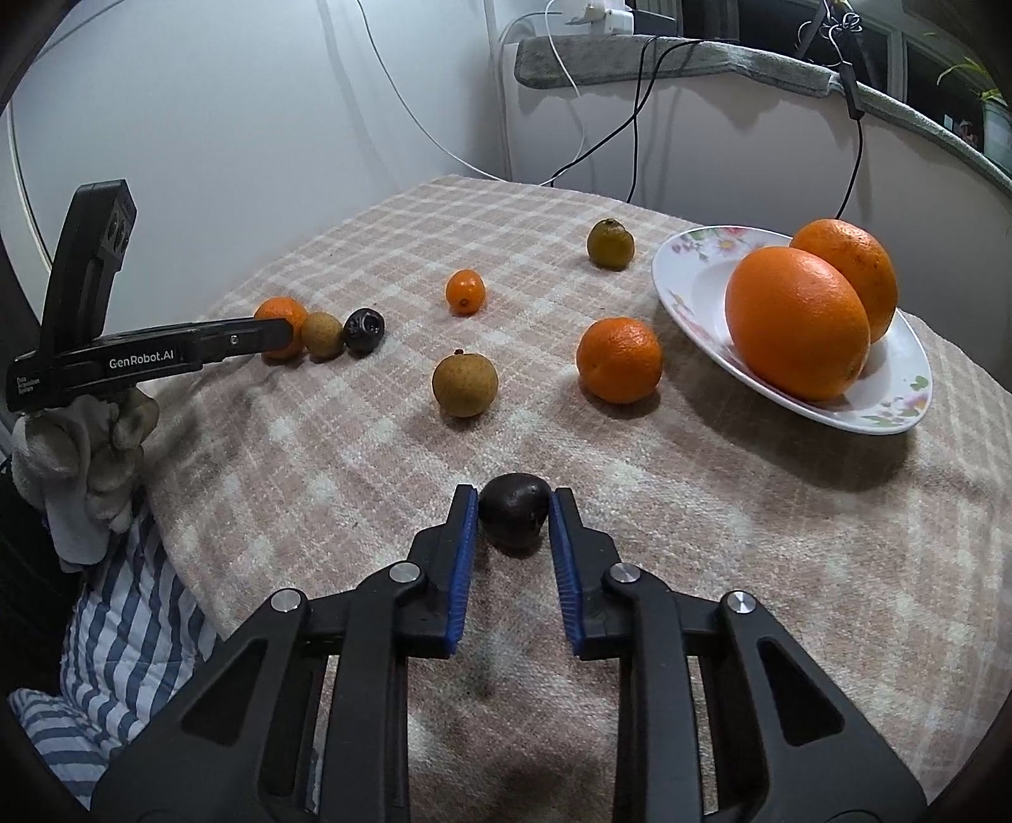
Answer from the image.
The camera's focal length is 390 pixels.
Hey, how wide's the mandarin at 618,359?
=> 37 mm
Work out whether the mandarin at 618,359 or the small dark fruit at 514,518 is the more distant one.
=> the mandarin
Depth estimate for the tan fruit at 465,385, please.
=> 153 mm
The mandarin at 618,359 and the greenish citrus at 609,244: distance?
=> 126 mm
distance camera the white floral plate at 690,279
=> 196 mm
